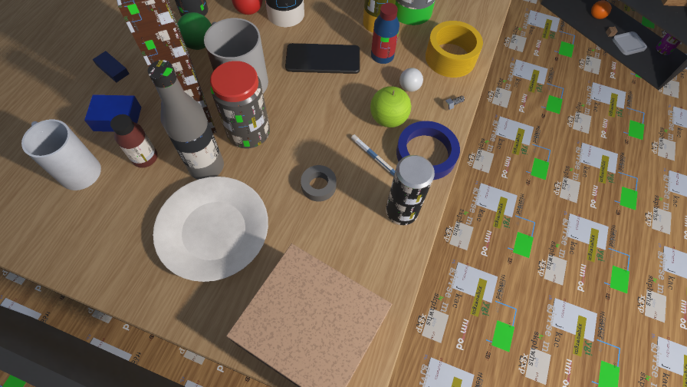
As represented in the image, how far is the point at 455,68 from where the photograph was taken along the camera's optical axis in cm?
84.3

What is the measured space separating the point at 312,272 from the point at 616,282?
130.1 cm

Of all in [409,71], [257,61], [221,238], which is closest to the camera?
[221,238]

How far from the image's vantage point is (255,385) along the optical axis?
4.324 feet

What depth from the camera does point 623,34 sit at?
1.982m

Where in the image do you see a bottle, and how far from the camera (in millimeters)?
(185, 124), 620 millimeters

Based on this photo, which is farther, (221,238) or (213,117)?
(213,117)

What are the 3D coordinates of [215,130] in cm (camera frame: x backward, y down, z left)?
(-78.5, -11.0, 22.4)

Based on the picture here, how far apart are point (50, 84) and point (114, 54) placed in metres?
0.125

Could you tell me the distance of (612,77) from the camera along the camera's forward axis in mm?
1893

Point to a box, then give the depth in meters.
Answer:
(310, 322), 0.581 meters

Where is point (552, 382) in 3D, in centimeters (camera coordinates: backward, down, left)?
(-134.4, 56.1, -62.2)

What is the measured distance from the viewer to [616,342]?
1.401 meters

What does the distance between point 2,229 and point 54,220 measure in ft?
0.252

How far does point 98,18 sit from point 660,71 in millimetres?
2095

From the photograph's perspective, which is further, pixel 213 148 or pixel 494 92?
pixel 494 92

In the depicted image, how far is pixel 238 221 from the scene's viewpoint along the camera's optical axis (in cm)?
71.3

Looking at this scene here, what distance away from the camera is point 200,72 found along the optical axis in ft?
2.801

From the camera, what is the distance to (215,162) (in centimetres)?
72.4
